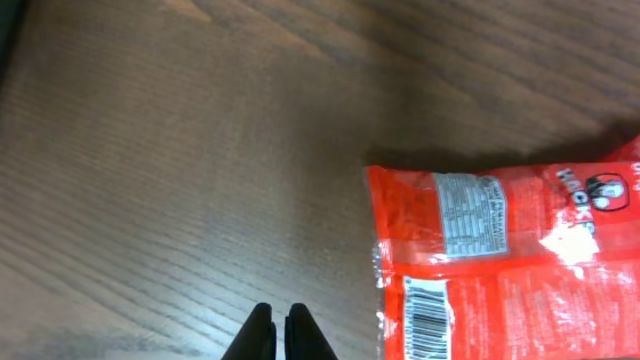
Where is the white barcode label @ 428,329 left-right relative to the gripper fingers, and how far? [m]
Right: 0.074 m.
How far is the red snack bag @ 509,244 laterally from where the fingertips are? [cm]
Right: 11.0 cm.
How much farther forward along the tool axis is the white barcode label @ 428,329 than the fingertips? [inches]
Around 2.4 in.
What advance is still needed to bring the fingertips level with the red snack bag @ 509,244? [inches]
Around 3.0 in.
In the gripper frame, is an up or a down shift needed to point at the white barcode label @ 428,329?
Down.
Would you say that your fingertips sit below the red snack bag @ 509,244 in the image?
Yes.
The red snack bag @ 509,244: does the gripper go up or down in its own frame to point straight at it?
Down.
